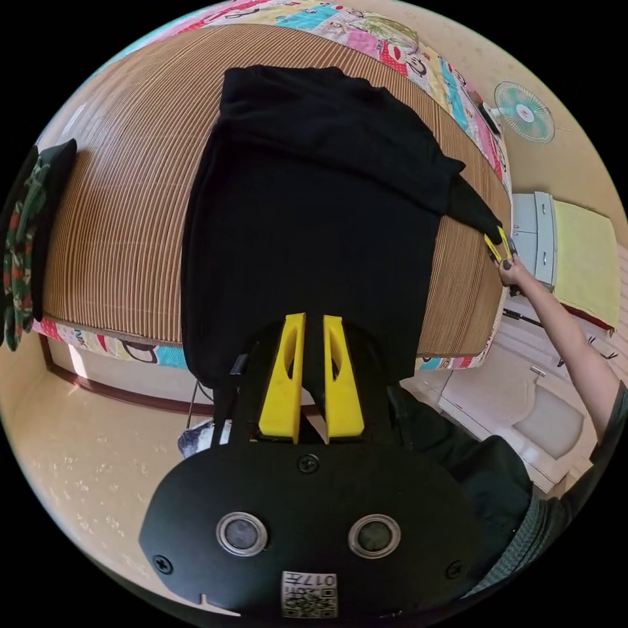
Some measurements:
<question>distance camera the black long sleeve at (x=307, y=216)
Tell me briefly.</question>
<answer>Looks like 209mm.</answer>
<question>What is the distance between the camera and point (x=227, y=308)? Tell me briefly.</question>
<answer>Somewhere near 216mm.</answer>
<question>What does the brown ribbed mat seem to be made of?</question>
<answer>Bamboo or similar thin slats</answer>
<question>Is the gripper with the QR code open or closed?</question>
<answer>Slightly open</answer>
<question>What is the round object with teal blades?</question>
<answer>It is an electric fan.</answer>
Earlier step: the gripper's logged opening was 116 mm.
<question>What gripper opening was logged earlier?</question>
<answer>116 mm</answer>
